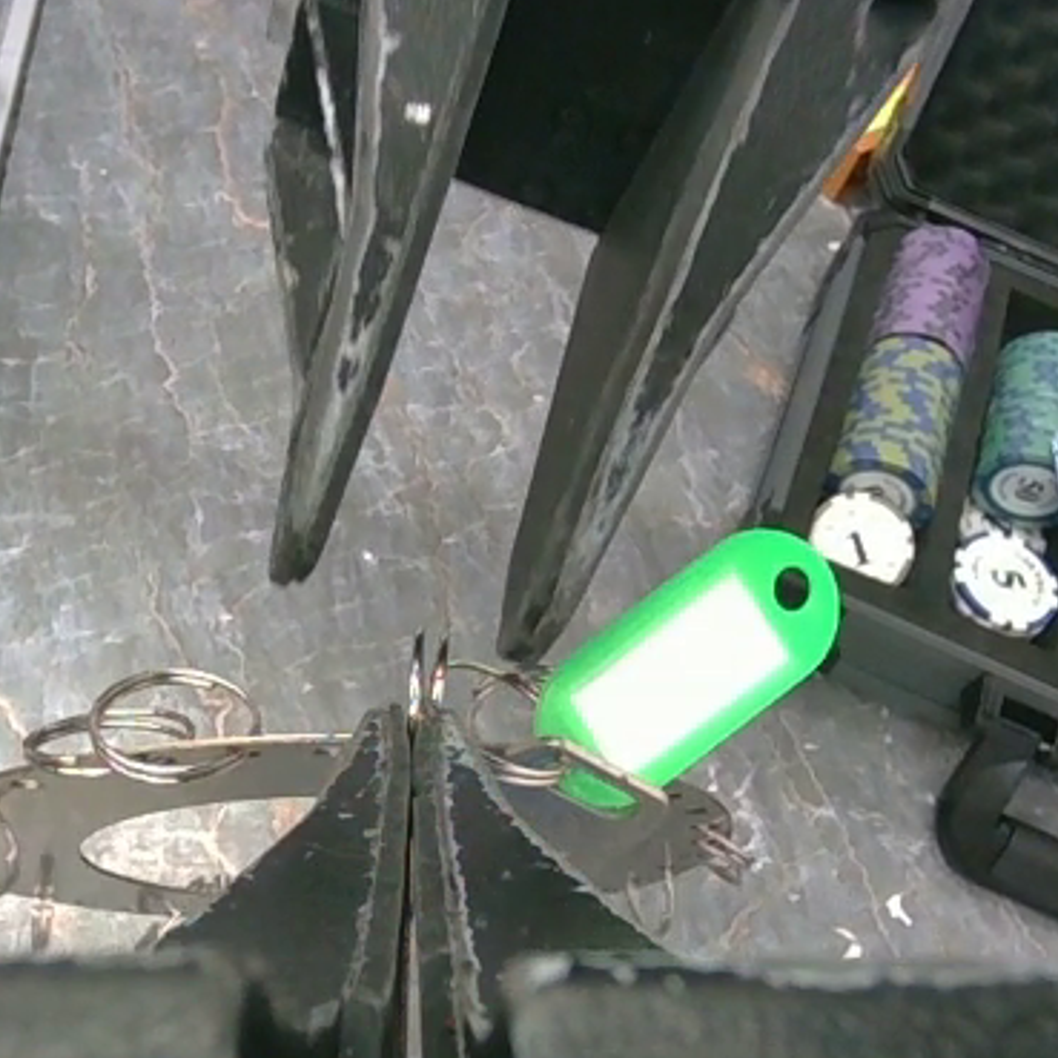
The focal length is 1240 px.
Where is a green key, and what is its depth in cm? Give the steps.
Pixel: (715, 646)
Endpoints: (581, 747), (825, 562)
Span in the image = √((825 - 581)² + (747 - 562)²) = 306 px
Physical span ≈ 4.3 cm
Distance from the camera = focal length × physical span / span in the image = 1240 × 4.3 / 306 = 17.4 cm
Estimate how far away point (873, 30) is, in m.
0.13
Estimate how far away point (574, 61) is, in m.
0.17
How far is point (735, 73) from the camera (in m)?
0.13
